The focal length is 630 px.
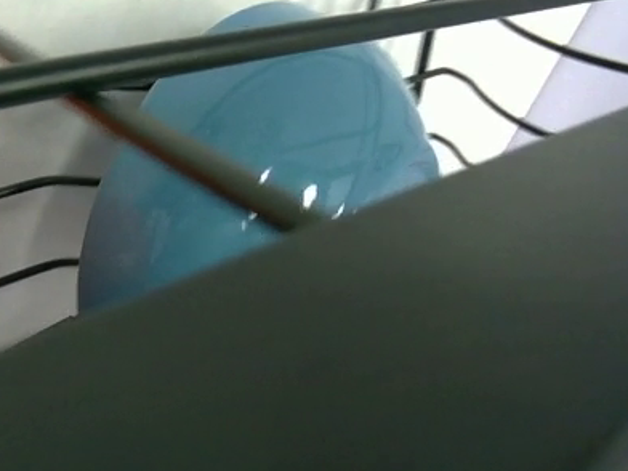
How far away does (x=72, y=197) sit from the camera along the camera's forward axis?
177 mm

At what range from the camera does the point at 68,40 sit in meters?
0.157

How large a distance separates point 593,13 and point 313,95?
10.55 inches

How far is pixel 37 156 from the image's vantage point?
6.46 inches

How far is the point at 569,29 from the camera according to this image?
0.335 meters

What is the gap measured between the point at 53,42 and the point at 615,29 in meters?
0.288

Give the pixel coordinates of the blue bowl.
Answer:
(265,146)

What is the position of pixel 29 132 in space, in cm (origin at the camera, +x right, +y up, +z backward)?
(-7.4, 2.7, -16.0)

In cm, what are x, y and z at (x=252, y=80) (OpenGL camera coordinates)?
(-1.2, 3.0, -12.3)

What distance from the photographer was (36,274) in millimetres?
179

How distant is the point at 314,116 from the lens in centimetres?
12.9

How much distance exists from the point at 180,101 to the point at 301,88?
26mm

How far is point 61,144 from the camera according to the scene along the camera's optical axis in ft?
0.549

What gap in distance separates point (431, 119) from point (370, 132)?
6.16 inches

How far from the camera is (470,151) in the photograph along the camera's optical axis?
32.3 cm
